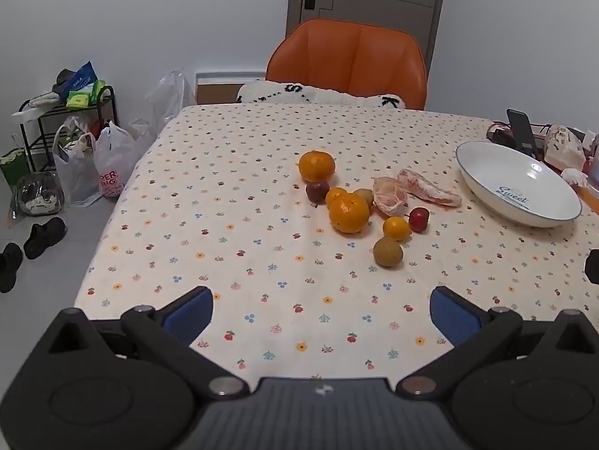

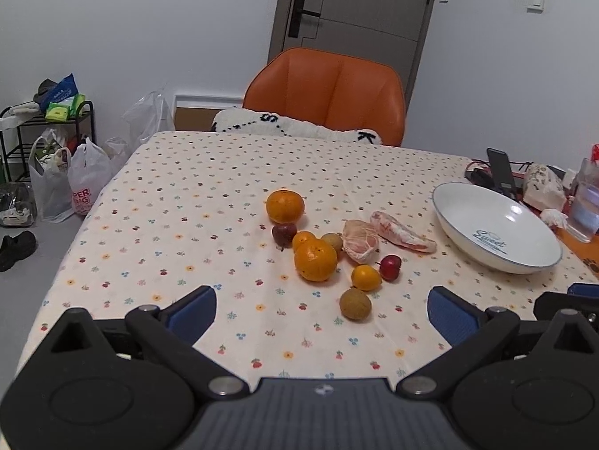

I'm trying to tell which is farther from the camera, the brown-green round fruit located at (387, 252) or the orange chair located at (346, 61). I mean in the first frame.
orange chair
